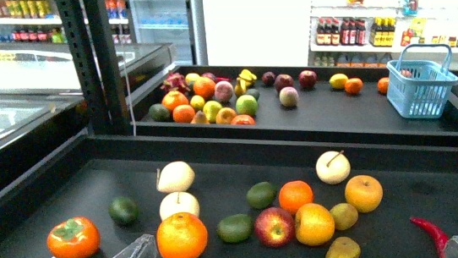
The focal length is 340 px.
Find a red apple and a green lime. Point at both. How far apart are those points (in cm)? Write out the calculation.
Red apple: pixel (275, 222), depth: about 68.9 cm
Green lime: pixel (235, 227), depth: about 69.7 cm
Difference in the image plane: about 8.3 cm
Depth difference = 69.7 - 68.9 = 0.8 cm
Straight-line distance = sqrt(difference in the image plane^2 + depth difference^2) = sqrt(8.3^2 + 0.8^2) = 8.3 cm
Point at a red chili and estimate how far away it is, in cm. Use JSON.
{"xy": [434, 231], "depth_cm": 72.1}
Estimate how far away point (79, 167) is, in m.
0.971
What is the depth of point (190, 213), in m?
0.671
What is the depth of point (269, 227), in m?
0.685
